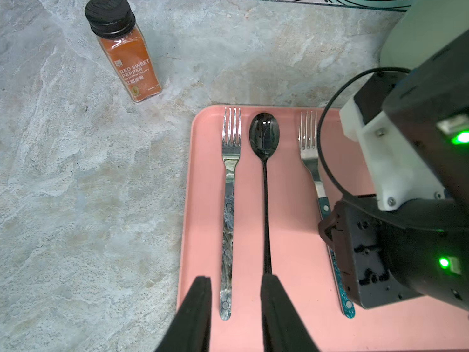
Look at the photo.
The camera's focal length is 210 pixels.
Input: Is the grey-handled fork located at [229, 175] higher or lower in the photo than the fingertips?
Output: higher
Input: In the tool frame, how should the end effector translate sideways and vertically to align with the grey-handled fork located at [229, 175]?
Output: 0.8cm to the left, then 4.2cm down
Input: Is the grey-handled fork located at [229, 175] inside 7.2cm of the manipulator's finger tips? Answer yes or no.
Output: no
